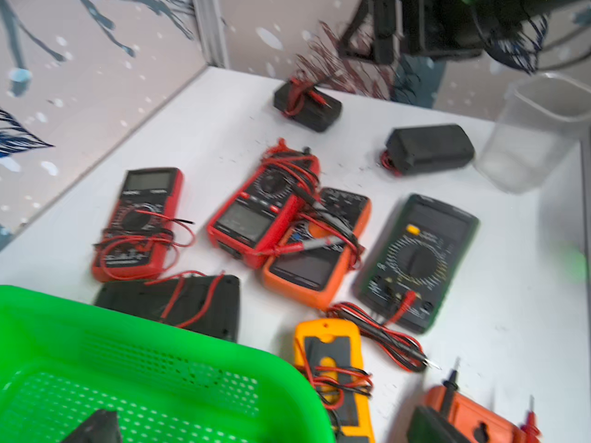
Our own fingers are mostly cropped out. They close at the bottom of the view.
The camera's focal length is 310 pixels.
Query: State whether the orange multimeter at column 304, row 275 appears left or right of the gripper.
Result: Right.
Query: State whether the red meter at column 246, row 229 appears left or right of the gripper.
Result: Left.
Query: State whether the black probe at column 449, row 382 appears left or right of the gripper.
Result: Right.
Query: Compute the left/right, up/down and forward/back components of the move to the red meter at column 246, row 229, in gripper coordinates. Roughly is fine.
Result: 2 centimetres to the left, 7 centimetres down, 28 centimetres forward.
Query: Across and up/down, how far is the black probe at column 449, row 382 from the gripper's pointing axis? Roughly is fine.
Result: 16 centimetres to the right, 13 centimetres down.
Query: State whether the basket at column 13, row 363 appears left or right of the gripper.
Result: Left.
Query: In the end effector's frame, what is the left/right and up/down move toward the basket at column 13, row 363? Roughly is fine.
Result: 27 centimetres to the left, 17 centimetres down.
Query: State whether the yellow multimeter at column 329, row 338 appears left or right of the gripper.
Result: Right.
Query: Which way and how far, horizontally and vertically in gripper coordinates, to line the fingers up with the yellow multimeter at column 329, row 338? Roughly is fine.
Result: 6 centimetres to the right, 12 centimetres down.
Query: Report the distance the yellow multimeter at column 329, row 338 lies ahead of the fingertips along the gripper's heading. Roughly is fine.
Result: 16 centimetres.
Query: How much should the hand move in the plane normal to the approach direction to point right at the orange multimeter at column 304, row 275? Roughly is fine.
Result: 4 centimetres to the right, 9 centimetres down.
